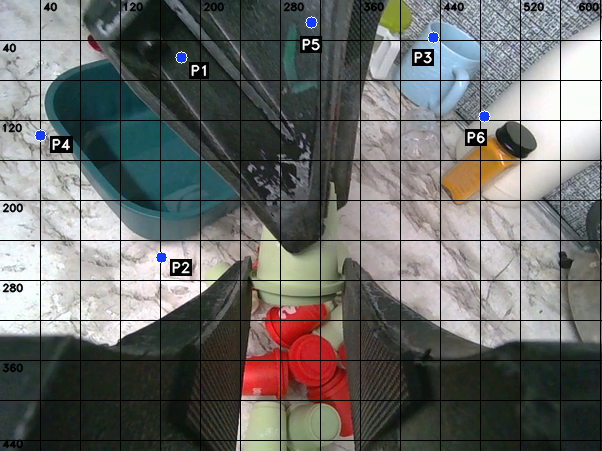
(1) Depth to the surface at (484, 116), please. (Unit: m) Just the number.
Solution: 0.471
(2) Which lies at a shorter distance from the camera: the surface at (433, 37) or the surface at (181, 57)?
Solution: surface at (181, 57)
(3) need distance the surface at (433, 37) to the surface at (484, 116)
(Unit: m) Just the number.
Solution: 0.124
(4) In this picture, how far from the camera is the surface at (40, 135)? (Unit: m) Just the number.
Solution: 0.325
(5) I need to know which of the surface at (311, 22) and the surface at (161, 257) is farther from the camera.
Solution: surface at (161, 257)
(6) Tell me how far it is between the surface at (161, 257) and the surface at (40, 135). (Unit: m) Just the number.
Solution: 0.157
